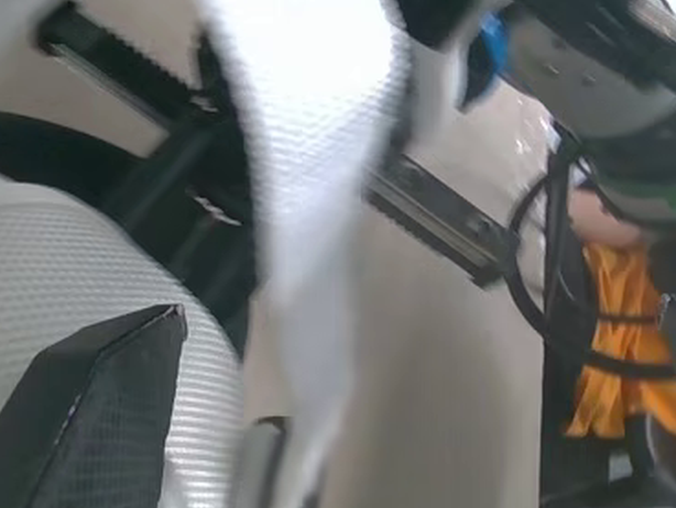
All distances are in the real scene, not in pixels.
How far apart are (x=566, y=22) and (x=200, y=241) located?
0.253ft

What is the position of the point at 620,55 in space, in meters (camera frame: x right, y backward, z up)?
(0.051, -0.130, 0.036)

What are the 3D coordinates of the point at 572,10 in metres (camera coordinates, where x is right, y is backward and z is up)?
(0.041, -0.127, 0.042)

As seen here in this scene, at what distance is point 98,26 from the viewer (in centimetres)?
16.1

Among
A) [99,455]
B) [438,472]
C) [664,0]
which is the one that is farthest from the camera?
[438,472]

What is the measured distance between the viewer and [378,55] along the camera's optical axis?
0.099m

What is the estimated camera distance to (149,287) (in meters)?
0.119

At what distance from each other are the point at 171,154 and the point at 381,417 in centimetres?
12.4

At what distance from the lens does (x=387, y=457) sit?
224 millimetres

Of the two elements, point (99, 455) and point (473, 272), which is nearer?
point (99, 455)

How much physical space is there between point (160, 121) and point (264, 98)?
0.309 ft

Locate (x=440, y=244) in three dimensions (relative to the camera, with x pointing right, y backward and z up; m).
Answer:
(0.023, -0.158, 0.002)

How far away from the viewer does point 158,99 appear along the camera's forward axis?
159 mm

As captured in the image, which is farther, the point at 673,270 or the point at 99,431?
the point at 673,270

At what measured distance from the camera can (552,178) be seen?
0.919ft

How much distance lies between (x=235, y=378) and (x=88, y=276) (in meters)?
0.030

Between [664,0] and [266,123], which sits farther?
[664,0]

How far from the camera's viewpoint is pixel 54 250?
11.3 cm

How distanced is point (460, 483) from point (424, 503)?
23 mm

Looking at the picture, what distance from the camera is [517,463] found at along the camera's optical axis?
273 millimetres

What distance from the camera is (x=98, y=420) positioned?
0.071m

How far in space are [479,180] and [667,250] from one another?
9.6 cm

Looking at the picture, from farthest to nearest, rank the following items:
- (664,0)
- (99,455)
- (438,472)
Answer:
(438,472) > (664,0) > (99,455)
